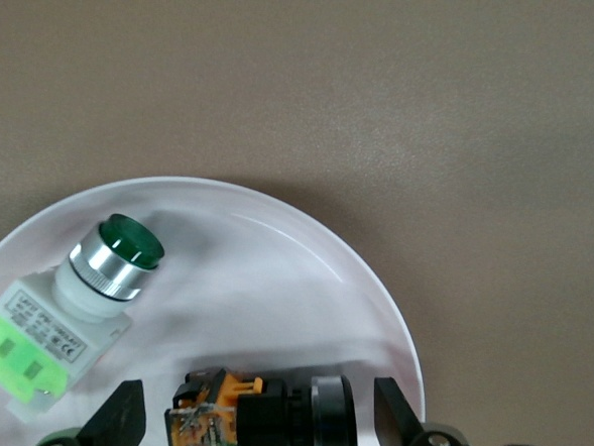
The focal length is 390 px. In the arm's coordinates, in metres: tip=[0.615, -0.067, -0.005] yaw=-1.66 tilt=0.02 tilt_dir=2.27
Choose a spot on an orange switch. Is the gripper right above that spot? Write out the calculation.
Orange switch: at (261, 428)
Spot straight below the gripper: (258, 385)
Gap right in the image ~ 0.003 m
Gap up in the image ~ -0.002 m
Image right, in the arm's axes = (cos(yaw), sin(yaw)) = (cos(-1.66), sin(-1.66)) = (-0.089, -0.996)
Image up, in the arm's axes = (-sin(yaw), cos(yaw)) = (0.996, -0.089)
Move = gap right * image right + gap up * image up = 0.003 * (-0.089, -0.996) + (-0.002) * (0.996, -0.089) = (-0.002, -0.003) m
New position = tip + move = (0.615, -0.067) + (-0.002, -0.003) = (0.613, -0.070) m
Distance to move = sqrt((-0.002)**2 + (-0.003)**2) = 0.004 m
Lined up (within 0.02 m)? 0.004 < 0.02, so yes
